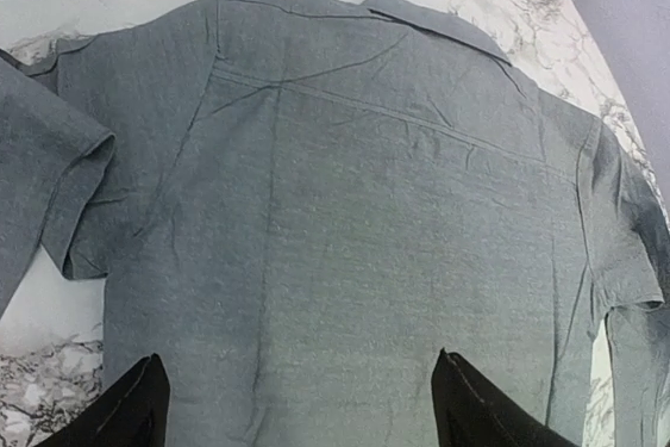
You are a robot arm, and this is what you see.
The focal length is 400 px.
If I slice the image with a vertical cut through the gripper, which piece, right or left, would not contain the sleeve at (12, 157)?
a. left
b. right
b
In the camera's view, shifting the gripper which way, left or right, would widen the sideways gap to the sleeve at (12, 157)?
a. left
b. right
b
